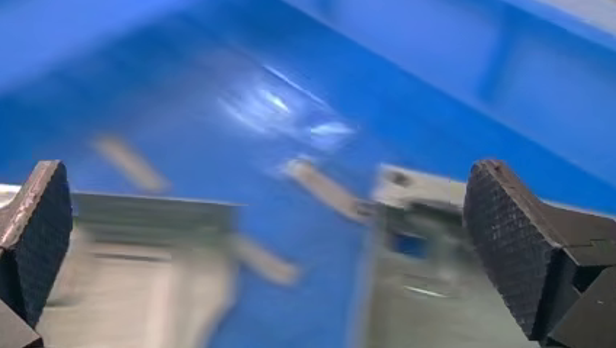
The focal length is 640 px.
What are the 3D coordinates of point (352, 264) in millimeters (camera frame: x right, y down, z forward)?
(18, 40, 285)

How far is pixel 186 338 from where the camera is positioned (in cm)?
25.1

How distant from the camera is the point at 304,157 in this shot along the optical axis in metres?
0.324

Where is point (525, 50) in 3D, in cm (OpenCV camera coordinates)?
(10.5, -6.1, 32.2)

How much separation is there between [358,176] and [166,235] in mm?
100

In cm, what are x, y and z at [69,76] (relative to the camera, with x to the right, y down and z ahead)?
(-13.5, -5.5, 34.3)

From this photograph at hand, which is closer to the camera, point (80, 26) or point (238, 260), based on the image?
point (238, 260)

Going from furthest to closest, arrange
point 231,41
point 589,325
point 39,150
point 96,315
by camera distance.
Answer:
point 231,41, point 39,150, point 96,315, point 589,325

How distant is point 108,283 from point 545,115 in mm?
228

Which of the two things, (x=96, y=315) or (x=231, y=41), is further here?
(x=231, y=41)

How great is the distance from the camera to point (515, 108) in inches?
13.51

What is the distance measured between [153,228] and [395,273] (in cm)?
10.7

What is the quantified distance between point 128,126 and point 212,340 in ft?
0.420

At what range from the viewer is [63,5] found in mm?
335

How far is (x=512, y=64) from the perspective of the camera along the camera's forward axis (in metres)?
0.330

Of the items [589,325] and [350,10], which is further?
[350,10]

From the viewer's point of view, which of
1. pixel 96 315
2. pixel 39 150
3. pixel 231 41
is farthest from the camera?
pixel 231 41

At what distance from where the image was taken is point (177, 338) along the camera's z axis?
0.250 m

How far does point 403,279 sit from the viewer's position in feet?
0.908

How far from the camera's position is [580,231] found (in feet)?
0.407

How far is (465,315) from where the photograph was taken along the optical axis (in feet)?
0.887

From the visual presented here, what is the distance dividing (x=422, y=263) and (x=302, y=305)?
5.5 cm

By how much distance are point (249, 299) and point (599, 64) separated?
191 mm
